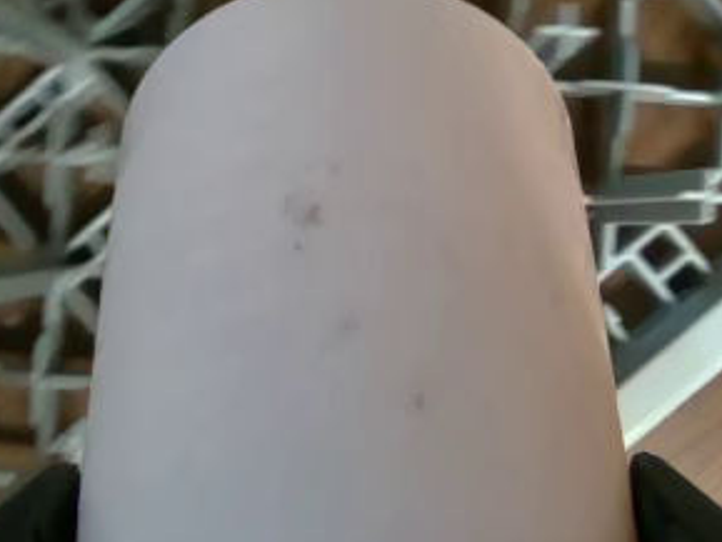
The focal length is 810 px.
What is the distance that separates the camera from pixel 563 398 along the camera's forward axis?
0.09 meters

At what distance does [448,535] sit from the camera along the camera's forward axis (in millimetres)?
75

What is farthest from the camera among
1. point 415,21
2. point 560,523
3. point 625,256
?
point 625,256

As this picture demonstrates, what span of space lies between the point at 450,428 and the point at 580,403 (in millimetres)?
18

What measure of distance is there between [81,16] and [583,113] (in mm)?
175

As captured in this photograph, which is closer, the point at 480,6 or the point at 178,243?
the point at 178,243

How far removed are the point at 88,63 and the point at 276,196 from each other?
0.21 m

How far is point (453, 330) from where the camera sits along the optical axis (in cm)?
8.5

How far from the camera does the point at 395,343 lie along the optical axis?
0.08 metres

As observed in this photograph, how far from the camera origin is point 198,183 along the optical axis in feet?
0.32

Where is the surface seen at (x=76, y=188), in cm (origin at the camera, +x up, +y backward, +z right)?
(2.8, -27.5, -9.8)

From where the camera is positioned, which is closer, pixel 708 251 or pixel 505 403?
pixel 505 403

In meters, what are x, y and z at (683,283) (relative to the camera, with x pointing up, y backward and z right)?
(-0.004, -0.275, 0.108)

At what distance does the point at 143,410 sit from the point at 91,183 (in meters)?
0.21

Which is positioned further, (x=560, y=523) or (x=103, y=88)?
(x=103, y=88)

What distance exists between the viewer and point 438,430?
79 millimetres

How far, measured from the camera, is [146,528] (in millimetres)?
80

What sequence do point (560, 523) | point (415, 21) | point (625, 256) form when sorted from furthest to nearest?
1. point (625, 256)
2. point (415, 21)
3. point (560, 523)

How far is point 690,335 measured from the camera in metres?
0.26

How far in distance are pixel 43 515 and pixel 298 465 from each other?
2.7 cm

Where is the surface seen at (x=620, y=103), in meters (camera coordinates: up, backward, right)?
(0.056, -0.270, 0.086)

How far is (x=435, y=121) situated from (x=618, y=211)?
0.592 feet

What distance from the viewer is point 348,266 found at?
0.284 feet
